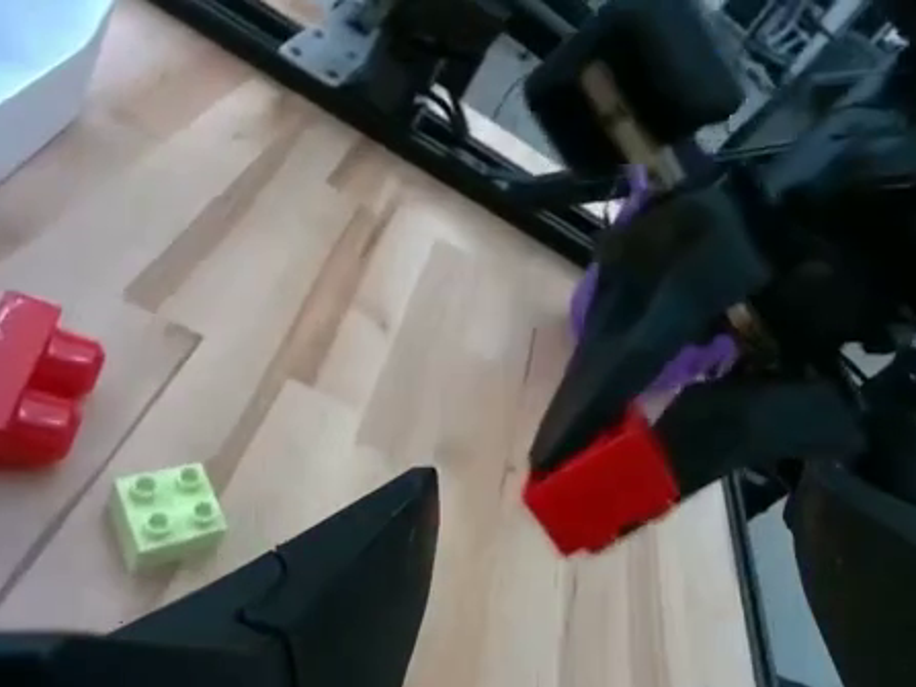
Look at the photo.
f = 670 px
In camera depth, does carrying the small red block @ (605, 493) to the larger red block @ (9, 413) take it farther from the lens or closer to the lens?
Options: closer | farther
Answer:
farther
To line up with the larger red block @ (9, 413), does the gripper go right or left?
Options: left | right
Answer:
left
Judging by the photo, is the green block @ (164, 509) left of the gripper fingertips or right of them?
Options: right | left
Answer:
left
Is the miss distance between the gripper's straight path and the small red block @ (605, 493) at most 4.5 cm?
Options: No | Yes
Answer:
Yes
